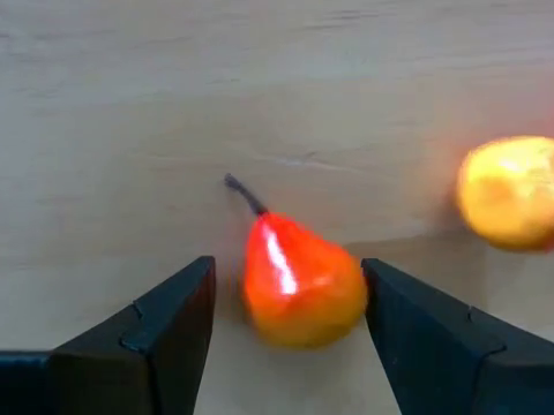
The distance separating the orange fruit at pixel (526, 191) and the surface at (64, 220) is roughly 12.1 centimeters.
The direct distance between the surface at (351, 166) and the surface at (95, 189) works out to 7.4 centimeters.
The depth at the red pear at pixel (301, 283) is 8.9 centimeters.
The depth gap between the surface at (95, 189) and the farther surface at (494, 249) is 2.7 centimeters.
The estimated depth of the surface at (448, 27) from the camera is 11.3 centimeters.
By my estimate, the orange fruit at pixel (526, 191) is 9.6 centimeters from the camera.
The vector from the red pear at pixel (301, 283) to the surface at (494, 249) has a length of 7.5 centimeters.
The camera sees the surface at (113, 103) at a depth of 9.7 centimeters.
